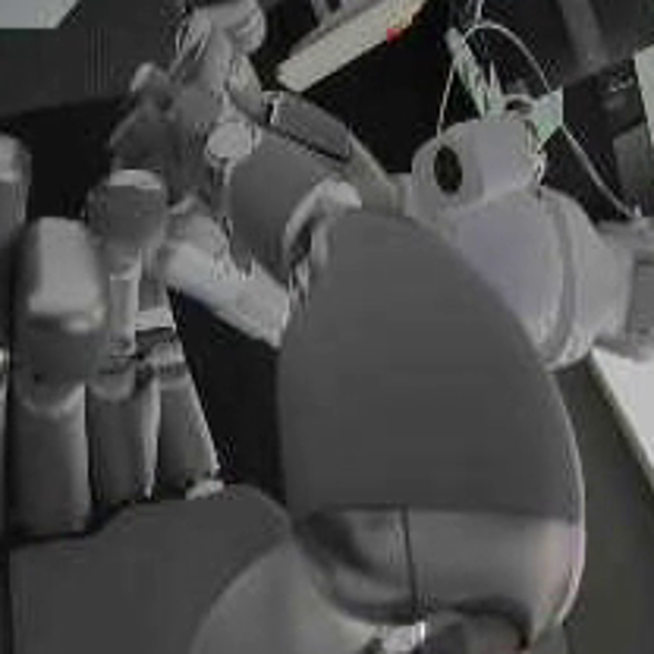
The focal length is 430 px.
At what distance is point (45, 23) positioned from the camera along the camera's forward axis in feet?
0.77

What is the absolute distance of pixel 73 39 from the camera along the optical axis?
0.972ft

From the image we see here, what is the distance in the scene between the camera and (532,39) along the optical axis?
1.02m

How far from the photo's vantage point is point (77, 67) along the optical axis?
0.35m

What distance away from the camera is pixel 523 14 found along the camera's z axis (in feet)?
3.35

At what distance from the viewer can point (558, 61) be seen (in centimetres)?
99.1
